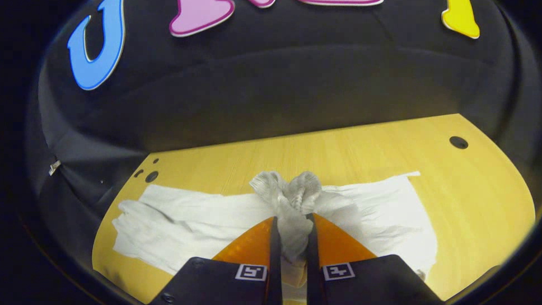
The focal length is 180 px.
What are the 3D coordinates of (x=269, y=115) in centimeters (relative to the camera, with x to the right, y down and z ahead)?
(-0.5, -12.3, 51.3)

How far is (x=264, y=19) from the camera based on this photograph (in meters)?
0.293

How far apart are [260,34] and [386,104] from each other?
16.52 inches

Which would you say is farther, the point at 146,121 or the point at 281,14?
the point at 146,121

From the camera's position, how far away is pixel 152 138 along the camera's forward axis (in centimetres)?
62.9

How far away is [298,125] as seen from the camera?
21.05 inches

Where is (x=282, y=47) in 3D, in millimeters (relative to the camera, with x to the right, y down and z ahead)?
(20, -275, 349)

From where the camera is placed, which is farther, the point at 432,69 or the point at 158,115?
the point at 158,115

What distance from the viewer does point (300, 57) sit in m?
0.367

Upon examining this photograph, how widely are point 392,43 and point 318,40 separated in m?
0.202

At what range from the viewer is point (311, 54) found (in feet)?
1.168

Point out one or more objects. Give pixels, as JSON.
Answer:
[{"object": "bunched elastic waist", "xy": [290, 194]}, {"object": "trousers", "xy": [184, 219]}]

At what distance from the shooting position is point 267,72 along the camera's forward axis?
40.7cm

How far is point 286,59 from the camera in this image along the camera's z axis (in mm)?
375

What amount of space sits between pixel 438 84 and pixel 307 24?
46.3 centimetres

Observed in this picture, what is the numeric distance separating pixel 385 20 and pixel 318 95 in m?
0.308

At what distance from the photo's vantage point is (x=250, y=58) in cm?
37.5
